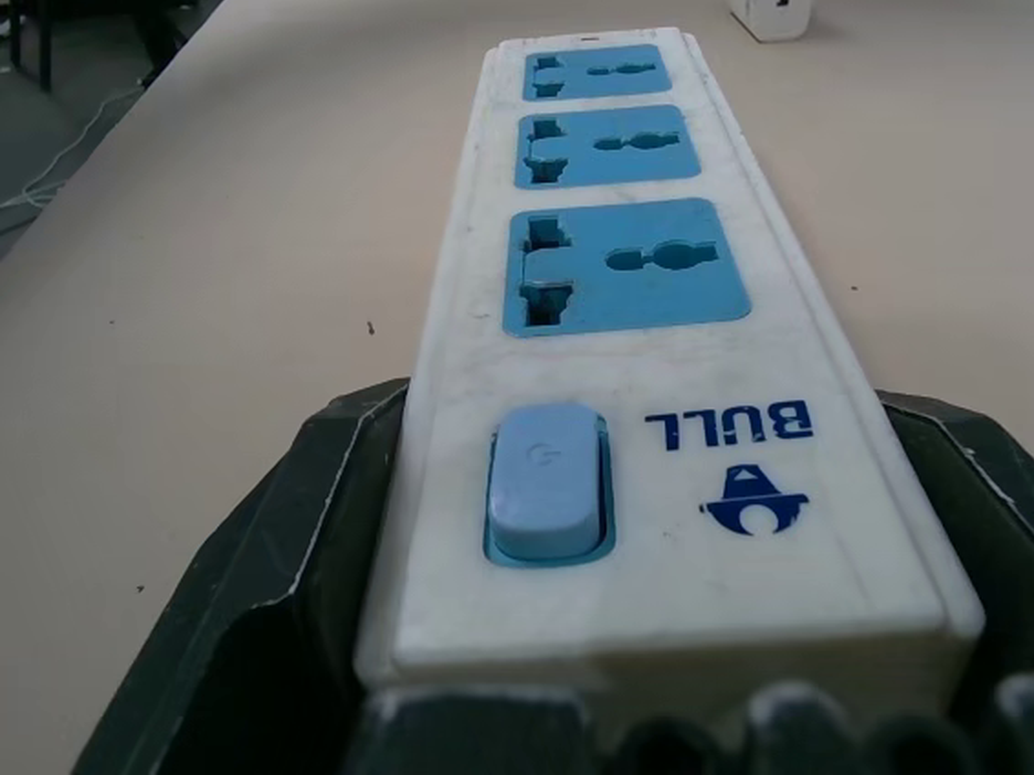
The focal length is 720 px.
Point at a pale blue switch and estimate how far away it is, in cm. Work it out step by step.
Location: (545, 510)
Edge pixels: (490, 481), (601, 481)
Size in the image = 601 - 490 = 111 px
True size ≈ 1.0 cm
Distance = focal length × true size / size in the image = 720 × 1.0 / 111 = 6.5 cm
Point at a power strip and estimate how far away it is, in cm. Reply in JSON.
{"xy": [660, 509], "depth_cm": 6.8}
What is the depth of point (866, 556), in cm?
6.4
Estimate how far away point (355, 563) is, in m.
0.07
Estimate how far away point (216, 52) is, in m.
0.31
